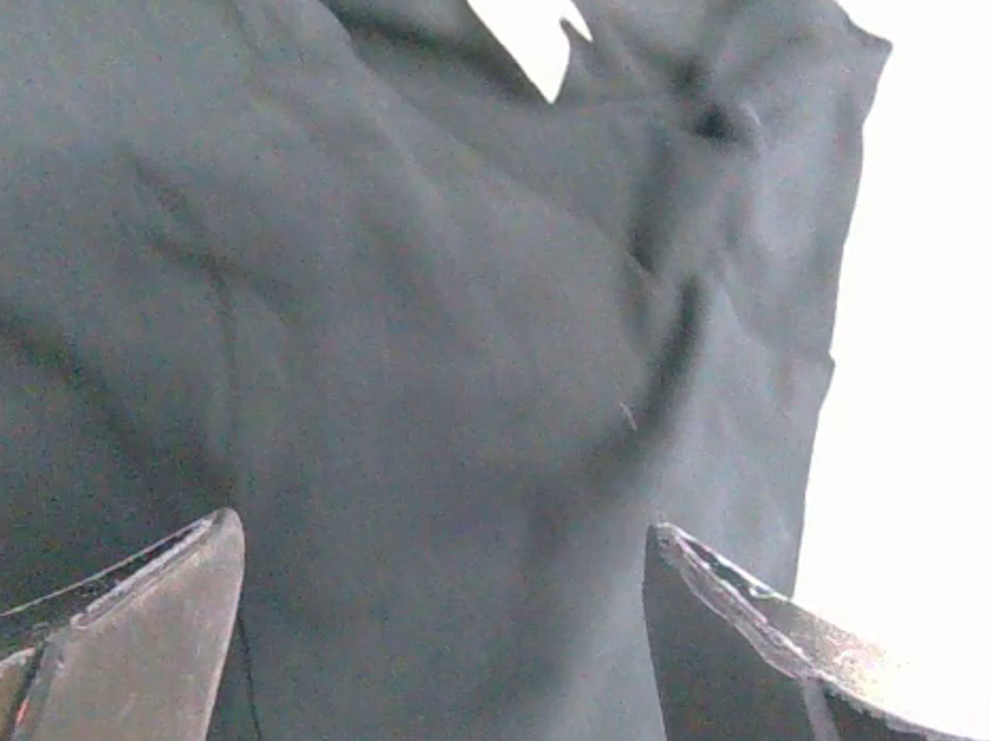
Query: Starting from the middle of the photo, should the arm slide right or left to touch the dark cloth at pixel (x=190, y=221)?
Result: left
Query: For a narrow frame that holds only half the photo, left or right, which half should go in so the part of the dark cloth at pixel (x=190, y=221) is included?
Result: left
